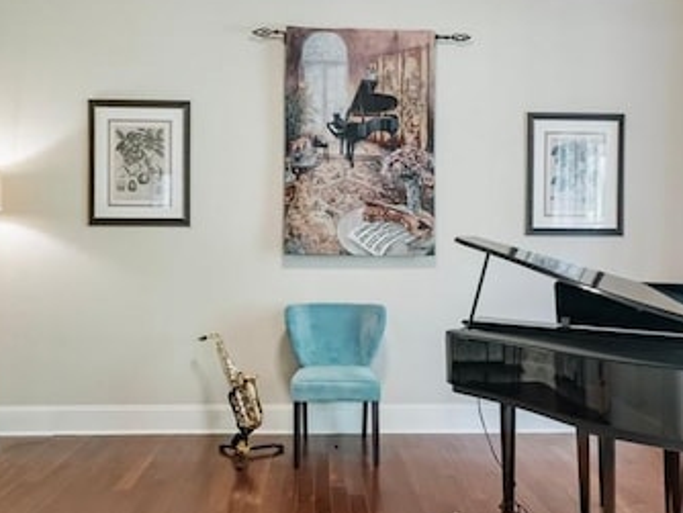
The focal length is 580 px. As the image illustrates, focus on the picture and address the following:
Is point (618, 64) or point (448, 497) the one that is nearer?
point (448, 497)

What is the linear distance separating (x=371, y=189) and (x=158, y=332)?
166cm

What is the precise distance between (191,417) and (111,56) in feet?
7.84

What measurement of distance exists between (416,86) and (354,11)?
24.9 inches

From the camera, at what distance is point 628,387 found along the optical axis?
1663 millimetres

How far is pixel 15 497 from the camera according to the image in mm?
2793

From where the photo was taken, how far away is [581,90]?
3.86 meters

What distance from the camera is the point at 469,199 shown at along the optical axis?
3.85 metres

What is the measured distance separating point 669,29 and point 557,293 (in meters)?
2.43

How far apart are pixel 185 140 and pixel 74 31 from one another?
38.9 inches

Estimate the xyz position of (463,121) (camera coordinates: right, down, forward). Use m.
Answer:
(0.80, -0.88, 3.84)

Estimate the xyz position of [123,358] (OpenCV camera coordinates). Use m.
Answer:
(-1.41, 0.67, 3.74)

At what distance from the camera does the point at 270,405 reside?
3.76 meters

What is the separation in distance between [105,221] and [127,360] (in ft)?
2.98

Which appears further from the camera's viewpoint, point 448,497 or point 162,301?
point 162,301

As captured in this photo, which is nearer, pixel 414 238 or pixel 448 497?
pixel 448 497

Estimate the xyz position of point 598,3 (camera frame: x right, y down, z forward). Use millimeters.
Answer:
(1682, -1660, 3859)

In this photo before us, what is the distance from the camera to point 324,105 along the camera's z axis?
3740mm

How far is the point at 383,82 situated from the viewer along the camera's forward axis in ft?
12.3

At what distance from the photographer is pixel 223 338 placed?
12.3 ft

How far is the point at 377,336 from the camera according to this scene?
358 centimetres
